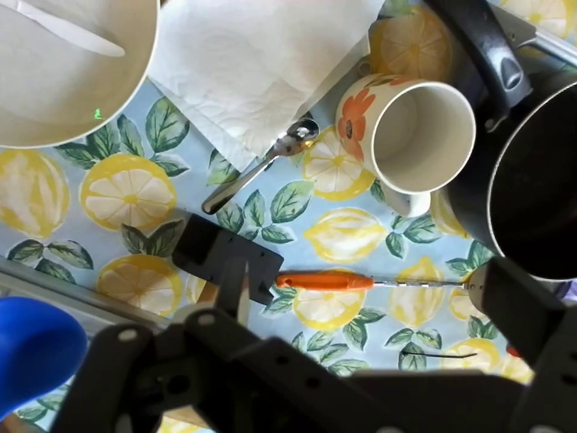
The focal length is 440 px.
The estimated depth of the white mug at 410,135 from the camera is 40.9 centimeters.
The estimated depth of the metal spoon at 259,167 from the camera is 40.4 centimeters.
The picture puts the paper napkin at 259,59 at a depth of 36.7 centimeters.
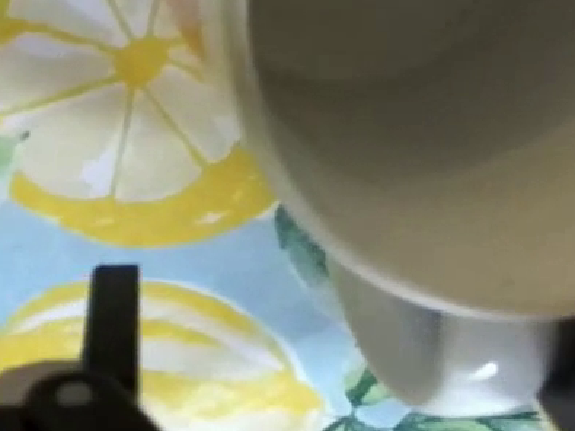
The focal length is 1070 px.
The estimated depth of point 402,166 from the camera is 17.4 centimeters.
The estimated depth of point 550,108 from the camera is 17.8 centimeters.
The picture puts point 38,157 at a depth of 21.6 centimeters.
